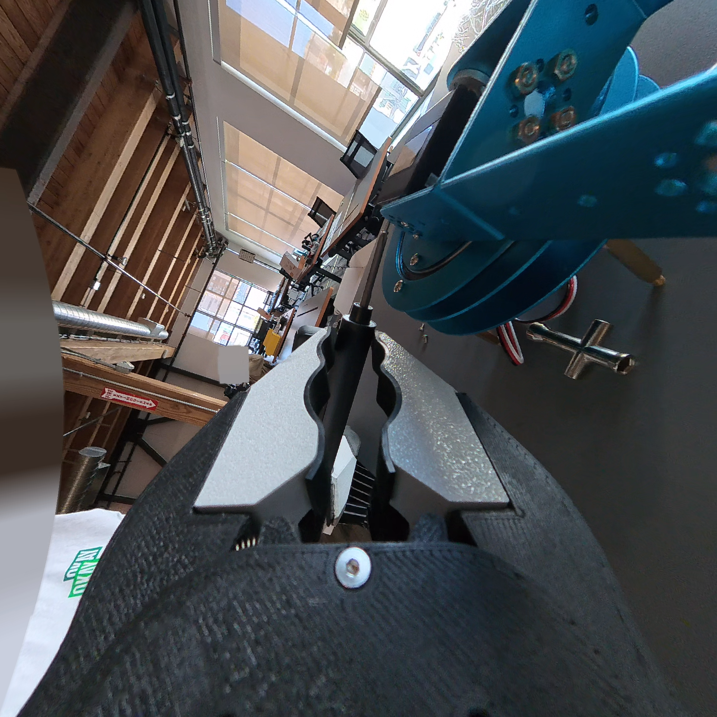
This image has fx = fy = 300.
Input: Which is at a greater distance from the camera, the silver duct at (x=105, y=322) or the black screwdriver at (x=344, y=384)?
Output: the silver duct
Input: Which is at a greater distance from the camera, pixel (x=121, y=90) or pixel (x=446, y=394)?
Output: pixel (x=121, y=90)
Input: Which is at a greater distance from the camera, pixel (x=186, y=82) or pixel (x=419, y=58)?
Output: pixel (x=186, y=82)
